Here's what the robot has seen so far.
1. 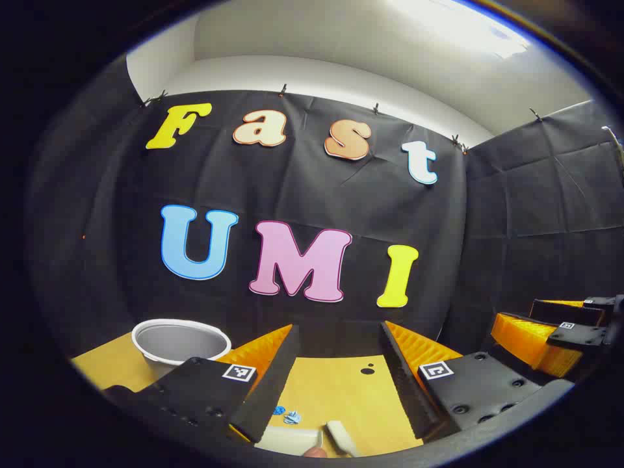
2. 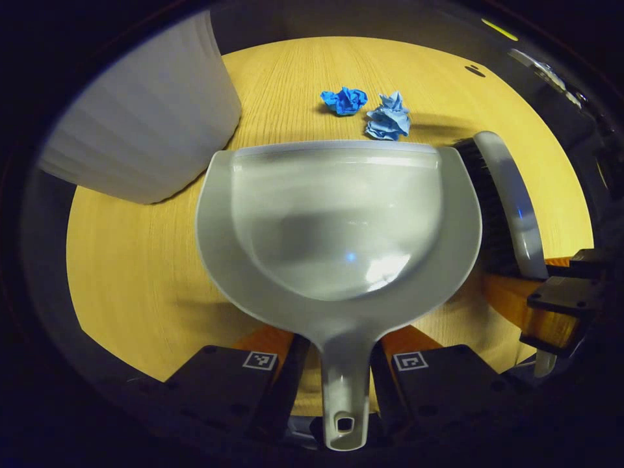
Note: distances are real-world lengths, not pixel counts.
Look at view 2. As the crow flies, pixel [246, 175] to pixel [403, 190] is 4.6 inches.
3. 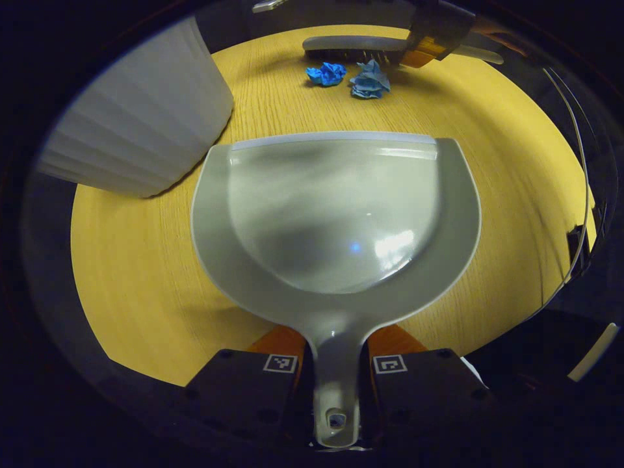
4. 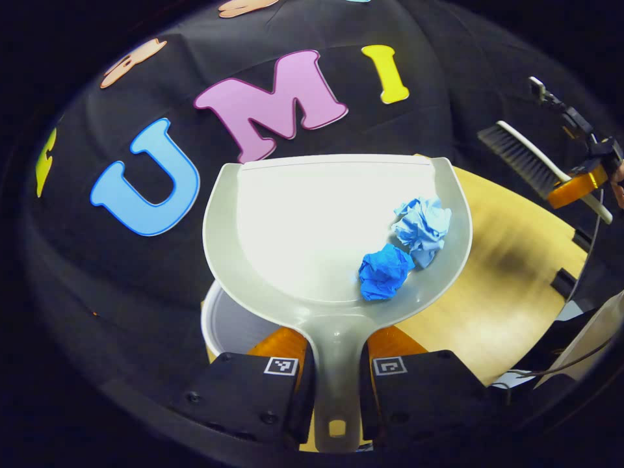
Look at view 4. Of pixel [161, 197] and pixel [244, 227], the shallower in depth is pixel [244, 227].
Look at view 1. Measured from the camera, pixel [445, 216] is 28.0 inches away.
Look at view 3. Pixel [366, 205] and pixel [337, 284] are 2.3 inches apart.
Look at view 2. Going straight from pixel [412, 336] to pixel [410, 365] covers 1.2 inches.
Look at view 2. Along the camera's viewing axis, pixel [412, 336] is 3.5 inches out.
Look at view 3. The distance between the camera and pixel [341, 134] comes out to 4.8 inches.
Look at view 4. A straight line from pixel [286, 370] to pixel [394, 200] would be 5.2 inches long.
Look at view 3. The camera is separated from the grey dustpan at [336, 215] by 5.1 inches.
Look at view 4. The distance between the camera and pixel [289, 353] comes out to 3.4 inches.
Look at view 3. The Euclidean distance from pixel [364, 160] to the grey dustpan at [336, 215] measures 1.9 inches.
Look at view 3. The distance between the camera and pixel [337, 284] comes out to 4.9 inches.
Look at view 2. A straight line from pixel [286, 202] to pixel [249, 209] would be 1.1 inches long.
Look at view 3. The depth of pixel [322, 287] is 4.9 inches.
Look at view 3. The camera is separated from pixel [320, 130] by 5.6 inches.
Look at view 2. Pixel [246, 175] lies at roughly 5.8 inches from the camera.
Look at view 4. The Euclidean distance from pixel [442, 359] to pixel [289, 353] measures 2.9 inches.
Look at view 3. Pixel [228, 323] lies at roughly 5.3 inches from the camera.
